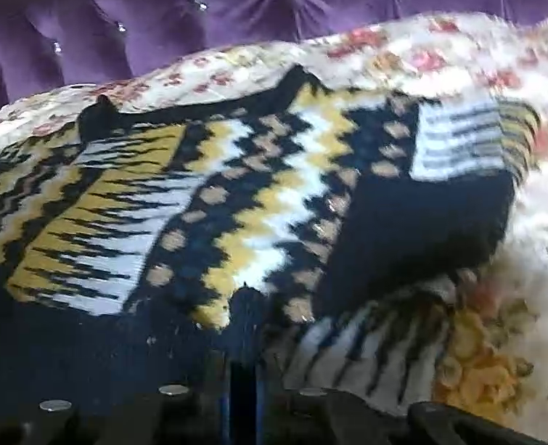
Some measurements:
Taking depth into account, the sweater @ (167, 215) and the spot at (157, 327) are 7.4 cm apart.
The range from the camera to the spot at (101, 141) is 34.7 cm.
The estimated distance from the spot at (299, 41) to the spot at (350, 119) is 21.0 cm.
